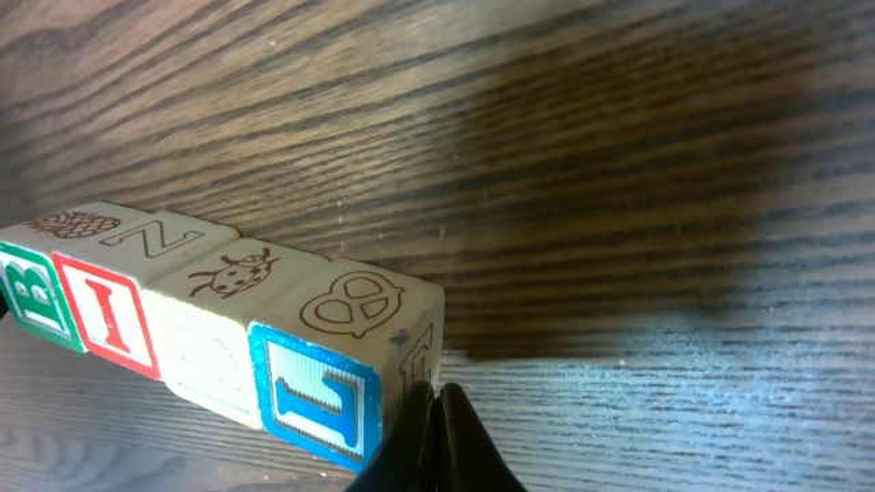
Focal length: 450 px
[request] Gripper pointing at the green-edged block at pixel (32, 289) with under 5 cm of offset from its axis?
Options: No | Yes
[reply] No
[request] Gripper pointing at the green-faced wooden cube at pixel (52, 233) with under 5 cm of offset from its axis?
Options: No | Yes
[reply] No
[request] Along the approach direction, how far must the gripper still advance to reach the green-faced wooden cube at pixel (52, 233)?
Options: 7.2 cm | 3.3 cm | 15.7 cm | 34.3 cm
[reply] 3.3 cm
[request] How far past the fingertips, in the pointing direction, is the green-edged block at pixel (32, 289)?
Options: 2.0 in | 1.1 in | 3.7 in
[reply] 1.1 in
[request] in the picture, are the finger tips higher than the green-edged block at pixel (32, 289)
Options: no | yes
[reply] no
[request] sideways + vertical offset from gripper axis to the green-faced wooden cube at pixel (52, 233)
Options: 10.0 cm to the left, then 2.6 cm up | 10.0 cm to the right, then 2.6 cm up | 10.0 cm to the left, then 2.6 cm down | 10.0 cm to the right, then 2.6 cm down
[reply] 10.0 cm to the left, then 2.6 cm up
